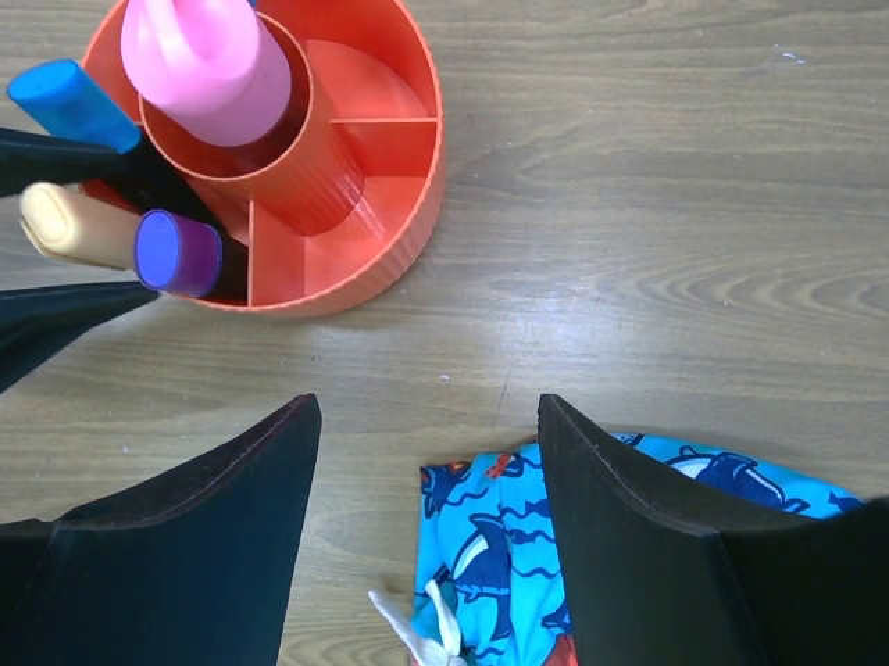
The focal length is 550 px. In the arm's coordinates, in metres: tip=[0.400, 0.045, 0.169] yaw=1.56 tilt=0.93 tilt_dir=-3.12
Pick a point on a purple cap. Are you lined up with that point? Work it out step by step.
Purple cap: at (177, 250)
Going straight down, the gripper lands at: (448, 388)
Error right in the image ~ -0.081 m
Error up in the image ~ 0.048 m
Image right, in the arm's axes = (cos(yaw), sin(yaw)) = (cos(1.56), sin(1.56)) = (0.011, 1.000)
Image up, in the arm's axes = (-sin(yaw), cos(yaw)) = (-1.000, 0.011)
Move = error right * image right + error up * image up = -0.081 * (0.011, 1.000) + 0.048 * (-1.000, 0.011) = (-0.049, -0.080) m
Goal = tip + move = (0.400, 0.045) + (-0.049, -0.080) = (0.351, -0.035) m
Length of the move = sqrt((-0.049)**2 + (-0.080)**2) = 0.094 m
Lined up (within 0.02 m)? 0.094 >= 0.02, so no
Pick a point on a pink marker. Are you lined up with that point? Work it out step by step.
Pink marker: at (202, 58)
Going straight down, the gripper lands at: (448, 388)
Error right in the image ~ -0.062 m
Error up in the image ~ 0.098 m
Image right, in the arm's axes = (cos(yaw), sin(yaw)) = (cos(1.56), sin(1.56)) = (0.011, 1.000)
Image up, in the arm's axes = (-sin(yaw), cos(yaw)) = (-1.000, 0.011)
Move = error right * image right + error up * image up = -0.062 * (0.011, 1.000) + 0.098 * (-1.000, 0.011) = (-0.099, -0.061) m
Goal = tip + move = (0.400, 0.045) + (-0.099, -0.061) = (0.301, -0.016) m
Length of the move = sqrt((-0.099)**2 + (-0.061)**2) = 0.116 m
Lined up (within 0.02 m)? 0.116 >= 0.02, so no
